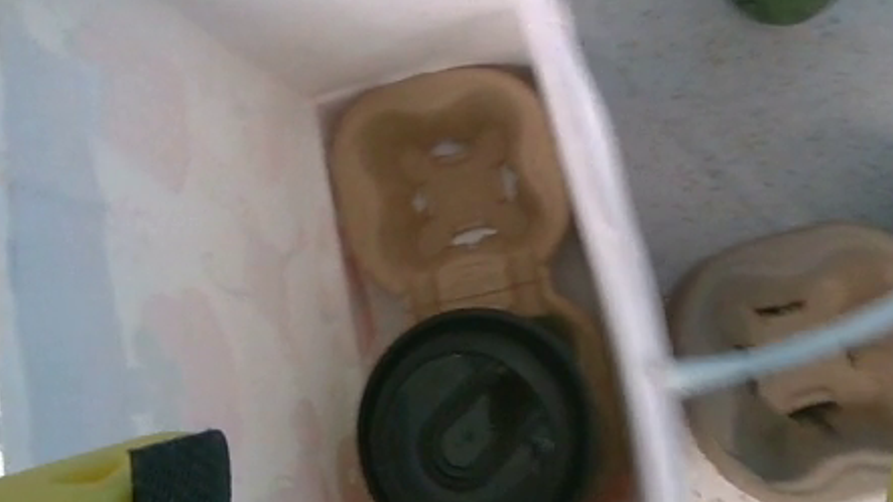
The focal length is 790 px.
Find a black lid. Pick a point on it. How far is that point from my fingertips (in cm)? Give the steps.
Where the fingertips would meet: pixel (550, 470), depth ≈ 9.3 cm
Black lid: pixel (476, 426), depth ≈ 27.8 cm
Ahead = object depth − fingertip depth = 27.8 − 9.3 = 18.5 cm
Right of the fingertips ≈ -2.3 cm
Down from the fingertips ≈ 5.3 cm
Distance = √(ahead² + right² + down²) = √(18.5² + (-2.3)² + 5.3²) = 19.4 cm
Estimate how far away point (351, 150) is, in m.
0.378
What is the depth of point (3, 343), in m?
0.164
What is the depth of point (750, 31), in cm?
42.1
